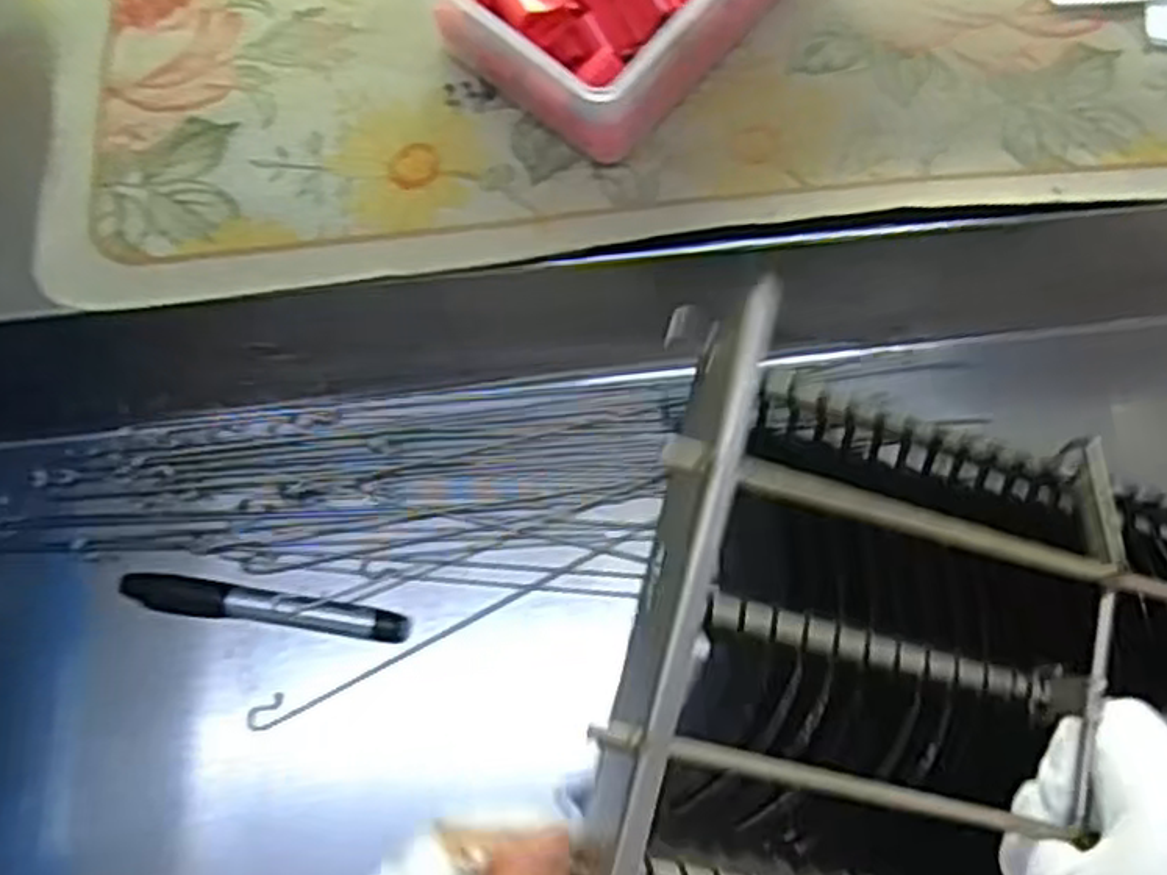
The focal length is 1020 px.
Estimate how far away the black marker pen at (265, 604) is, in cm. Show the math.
Edges: (118, 586), (412, 629)
Physical size parallel to the image plane ≈ 14.4 cm
Size in the image = √((412 − 118)² + (629 − 586)²) = 297 px
Depth = focal length × physical size ÷ size in the image = 1020 × 14.4 ÷ 297 = 49.5 cm
